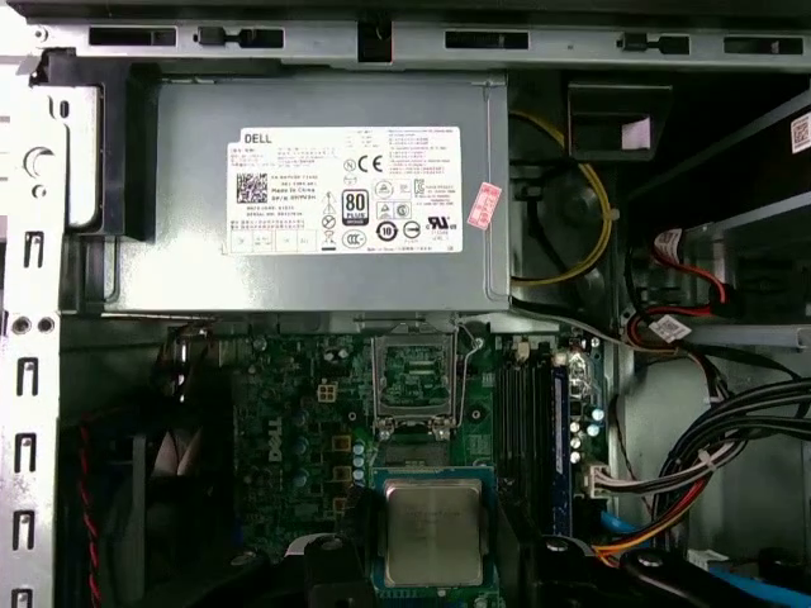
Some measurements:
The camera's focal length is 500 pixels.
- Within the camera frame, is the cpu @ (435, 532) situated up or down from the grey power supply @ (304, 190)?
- Down
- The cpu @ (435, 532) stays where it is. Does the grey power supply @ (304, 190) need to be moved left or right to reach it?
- Right
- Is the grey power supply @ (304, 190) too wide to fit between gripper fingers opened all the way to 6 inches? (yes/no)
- No
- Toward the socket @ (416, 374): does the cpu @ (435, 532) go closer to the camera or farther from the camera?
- Farther
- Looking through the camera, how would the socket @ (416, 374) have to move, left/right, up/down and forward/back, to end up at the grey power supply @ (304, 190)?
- Left: 1.6 inches, then up: 3.1 inches, then back: 5.5 inches
